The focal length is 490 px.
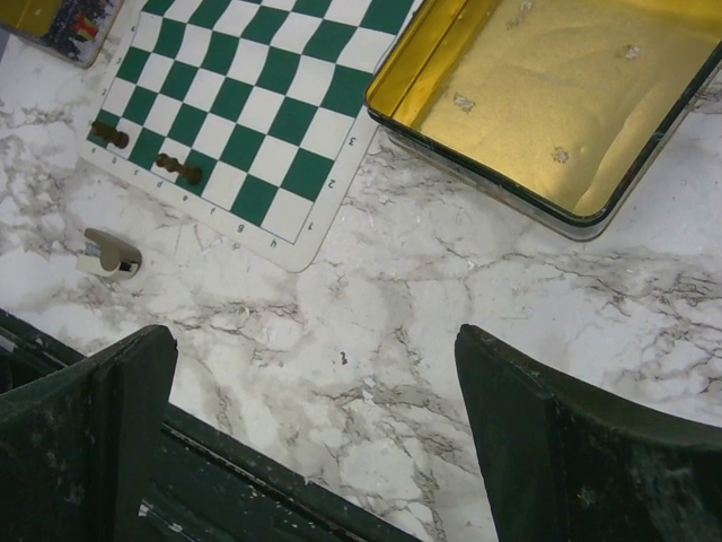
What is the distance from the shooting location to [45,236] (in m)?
0.511

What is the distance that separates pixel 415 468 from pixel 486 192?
19.2cm

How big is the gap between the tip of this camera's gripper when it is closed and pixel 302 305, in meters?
0.235

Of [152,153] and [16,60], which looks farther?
[16,60]

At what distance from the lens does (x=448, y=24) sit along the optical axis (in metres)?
0.358

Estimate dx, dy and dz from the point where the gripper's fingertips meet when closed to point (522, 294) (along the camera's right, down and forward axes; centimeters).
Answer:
(11.9, -0.5, 17.5)

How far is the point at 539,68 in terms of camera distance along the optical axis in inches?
13.41

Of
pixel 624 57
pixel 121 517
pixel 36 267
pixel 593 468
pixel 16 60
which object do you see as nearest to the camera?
pixel 593 468

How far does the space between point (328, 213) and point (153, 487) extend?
0.896 feet

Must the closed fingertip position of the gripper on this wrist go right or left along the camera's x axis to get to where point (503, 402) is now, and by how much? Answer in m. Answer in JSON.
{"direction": "right", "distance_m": 0.046}

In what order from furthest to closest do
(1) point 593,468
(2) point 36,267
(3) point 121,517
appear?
1. (2) point 36,267
2. (3) point 121,517
3. (1) point 593,468

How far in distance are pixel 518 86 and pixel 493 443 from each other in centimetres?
29.2

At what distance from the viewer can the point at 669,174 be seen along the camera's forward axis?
305 millimetres

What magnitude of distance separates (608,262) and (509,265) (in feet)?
0.190

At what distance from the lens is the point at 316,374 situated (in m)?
0.367

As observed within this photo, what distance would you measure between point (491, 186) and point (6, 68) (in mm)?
640

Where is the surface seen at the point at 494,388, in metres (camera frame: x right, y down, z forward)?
(0.031, 0.028, 0.117)

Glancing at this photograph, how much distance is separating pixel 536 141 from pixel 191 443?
35.1 centimetres

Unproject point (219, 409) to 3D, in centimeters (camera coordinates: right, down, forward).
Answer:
(-11.6, 11.3, 39.4)

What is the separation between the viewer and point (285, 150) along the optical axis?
410mm

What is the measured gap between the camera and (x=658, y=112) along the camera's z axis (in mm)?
309

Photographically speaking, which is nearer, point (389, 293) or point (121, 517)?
point (121, 517)

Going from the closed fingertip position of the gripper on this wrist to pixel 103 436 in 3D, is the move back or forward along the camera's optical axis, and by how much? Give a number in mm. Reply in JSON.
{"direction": "back", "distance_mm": 49}

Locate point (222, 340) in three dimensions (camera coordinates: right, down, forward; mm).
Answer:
(-116, 58, 403)

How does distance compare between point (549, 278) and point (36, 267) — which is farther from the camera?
point (36, 267)

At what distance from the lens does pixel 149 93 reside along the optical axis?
483mm

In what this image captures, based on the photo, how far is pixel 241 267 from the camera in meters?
0.408
